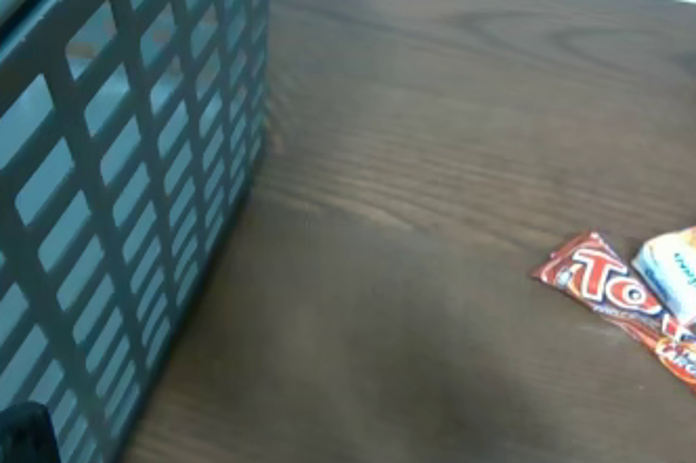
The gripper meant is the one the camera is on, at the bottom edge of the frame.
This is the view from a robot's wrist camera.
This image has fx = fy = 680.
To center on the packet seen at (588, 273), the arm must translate right.
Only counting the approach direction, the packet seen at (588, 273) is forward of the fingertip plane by 27.8 centimeters.
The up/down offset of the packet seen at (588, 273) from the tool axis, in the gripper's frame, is 14.7 centimeters down.
